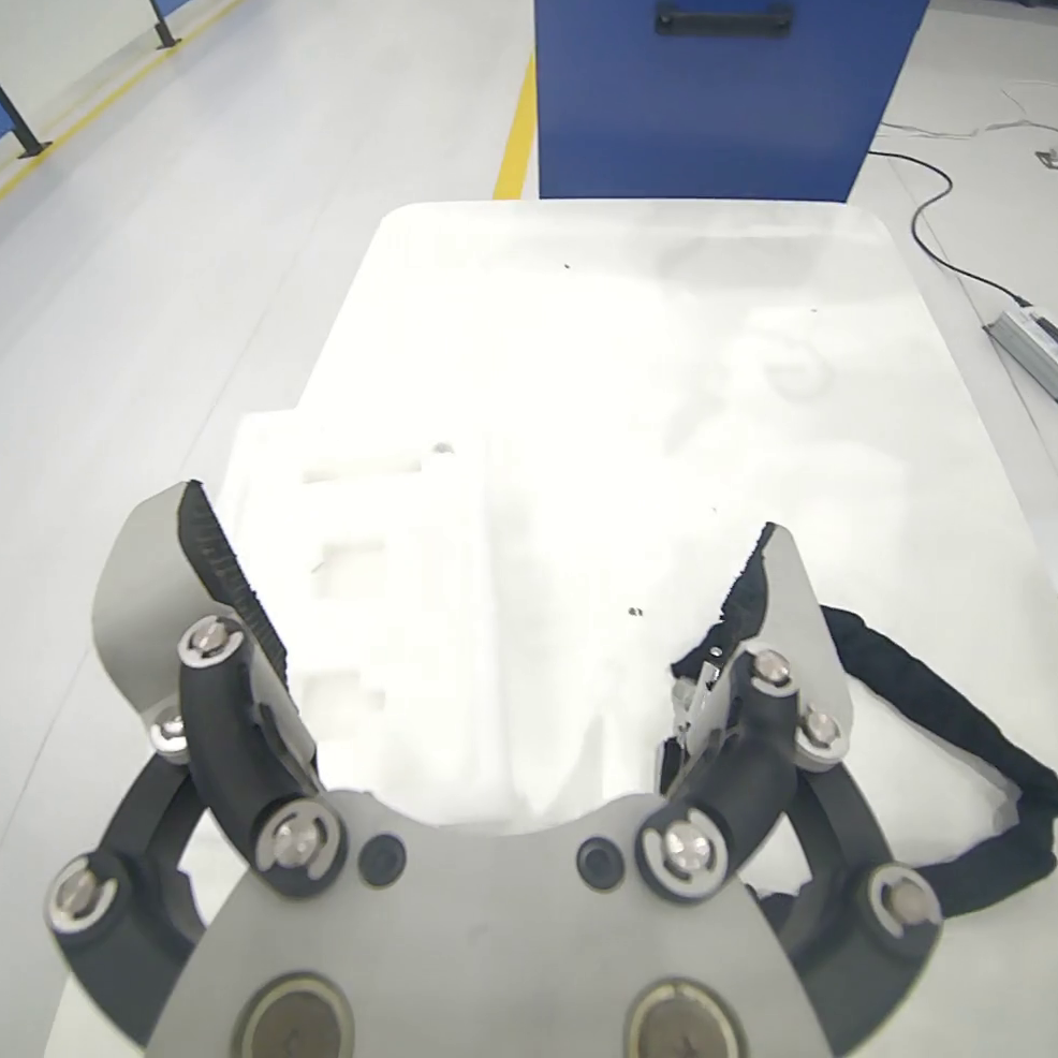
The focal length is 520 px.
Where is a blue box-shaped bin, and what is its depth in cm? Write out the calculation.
Location: (708, 60)
Opposite edges: (537, 62), (901, 62)
Apparent span = 901 - 537 = 364 px
Actual span ≈ 39.7 cm
Depth = focal length * actual span / apparent span = 520 * 39.7 / 364 = 56.7 cm
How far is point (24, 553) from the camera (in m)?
1.13
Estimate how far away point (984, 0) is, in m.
2.59
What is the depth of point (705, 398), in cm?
44.7
